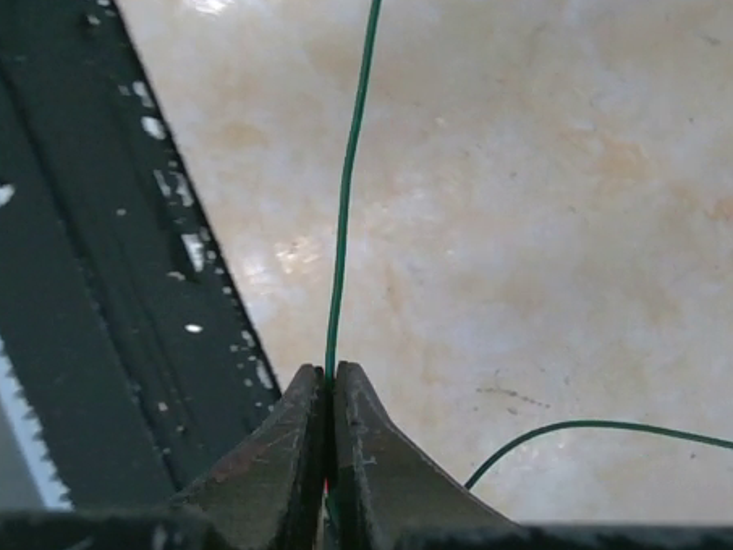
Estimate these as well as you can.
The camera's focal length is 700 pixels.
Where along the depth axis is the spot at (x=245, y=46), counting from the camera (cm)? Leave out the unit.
31.8
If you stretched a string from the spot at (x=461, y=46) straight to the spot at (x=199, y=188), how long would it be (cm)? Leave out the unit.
13.4
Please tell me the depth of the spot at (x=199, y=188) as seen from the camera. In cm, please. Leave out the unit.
32.3
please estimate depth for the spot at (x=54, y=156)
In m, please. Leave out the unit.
0.327
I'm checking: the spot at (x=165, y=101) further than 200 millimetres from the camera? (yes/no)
Yes
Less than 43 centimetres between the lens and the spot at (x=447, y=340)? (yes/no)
Yes
